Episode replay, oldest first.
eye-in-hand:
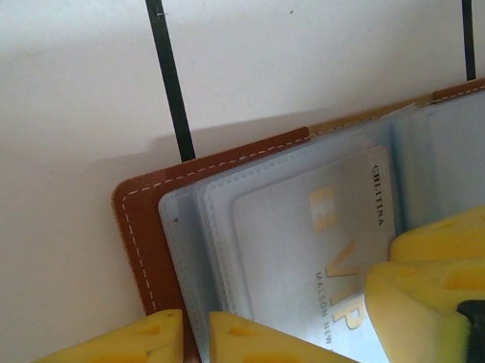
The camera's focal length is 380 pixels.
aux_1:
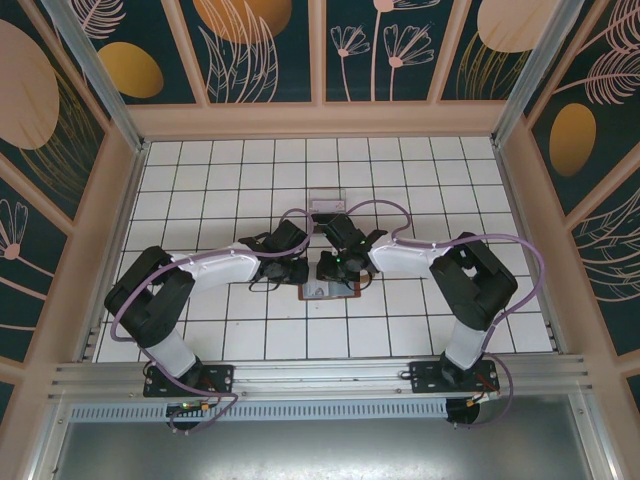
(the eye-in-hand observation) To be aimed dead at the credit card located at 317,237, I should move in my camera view up.
